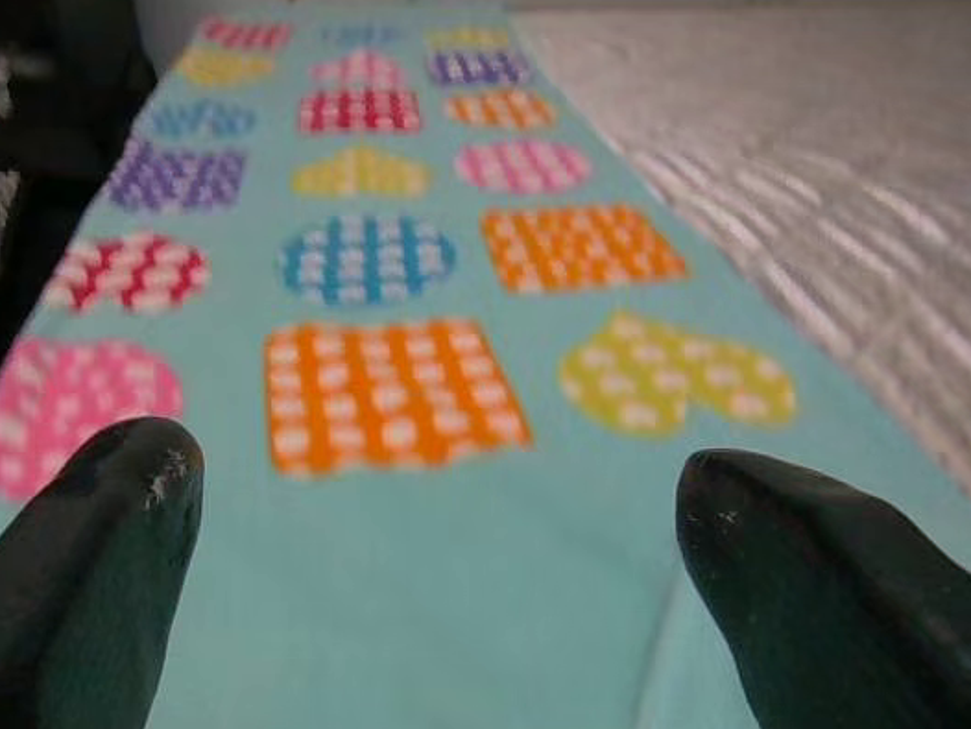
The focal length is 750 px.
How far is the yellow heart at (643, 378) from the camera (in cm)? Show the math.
Actual span ≈ 12.6 cm
Edges: (564, 357), (790, 417)
Apparent span = sqrt((790 - 564)^2 + (417 - 357)^2) = 234 px
Distance = focal length * actual span / apparent span = 750 * 12.6 / 234 = 40.4 cm
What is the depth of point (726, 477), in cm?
9.1
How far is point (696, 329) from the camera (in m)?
0.47
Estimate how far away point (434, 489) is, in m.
0.36
